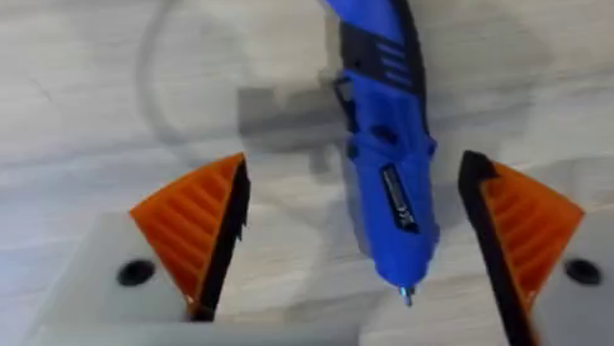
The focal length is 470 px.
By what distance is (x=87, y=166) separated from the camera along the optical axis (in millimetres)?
312

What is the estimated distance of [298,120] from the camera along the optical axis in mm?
303

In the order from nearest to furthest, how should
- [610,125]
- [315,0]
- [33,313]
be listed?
1. [315,0]
2. [610,125]
3. [33,313]

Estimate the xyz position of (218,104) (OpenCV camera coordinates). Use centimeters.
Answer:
(-5.6, -4.3, 29.8)

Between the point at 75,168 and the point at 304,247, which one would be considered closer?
the point at 75,168

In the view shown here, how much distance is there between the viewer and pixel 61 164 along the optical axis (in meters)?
0.311

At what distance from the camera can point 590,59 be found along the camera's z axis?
292 millimetres

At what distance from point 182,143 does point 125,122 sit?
36 millimetres

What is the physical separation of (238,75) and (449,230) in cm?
18.8

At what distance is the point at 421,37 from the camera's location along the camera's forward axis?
0.284m

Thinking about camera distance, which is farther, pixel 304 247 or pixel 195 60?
pixel 304 247

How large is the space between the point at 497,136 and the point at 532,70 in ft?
0.162

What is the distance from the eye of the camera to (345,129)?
0.306 meters

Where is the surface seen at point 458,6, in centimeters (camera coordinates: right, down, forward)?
(9.4, -10.3, 27.7)

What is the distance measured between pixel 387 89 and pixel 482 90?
0.268 feet

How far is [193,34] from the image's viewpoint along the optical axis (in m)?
0.280

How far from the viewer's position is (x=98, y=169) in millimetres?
313

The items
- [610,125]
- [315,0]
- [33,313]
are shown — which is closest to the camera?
[315,0]

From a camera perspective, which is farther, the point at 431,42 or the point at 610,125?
the point at 610,125

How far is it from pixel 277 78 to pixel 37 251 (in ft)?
0.664

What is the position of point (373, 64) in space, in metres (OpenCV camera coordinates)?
(0.037, -0.061, 0.255)

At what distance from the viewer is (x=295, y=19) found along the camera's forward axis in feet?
0.912

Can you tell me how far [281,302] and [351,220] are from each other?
85mm
